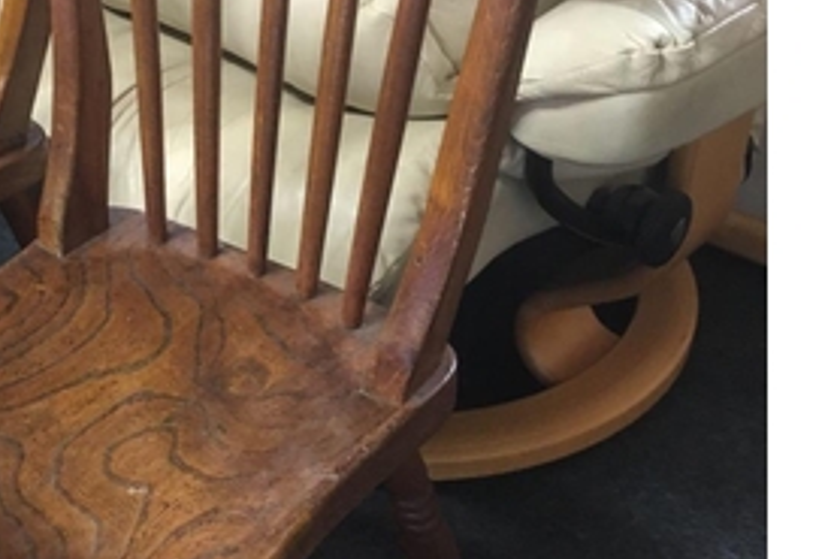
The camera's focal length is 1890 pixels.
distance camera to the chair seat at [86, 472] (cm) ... 108.4
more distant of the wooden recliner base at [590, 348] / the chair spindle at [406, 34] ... wooden recliner base
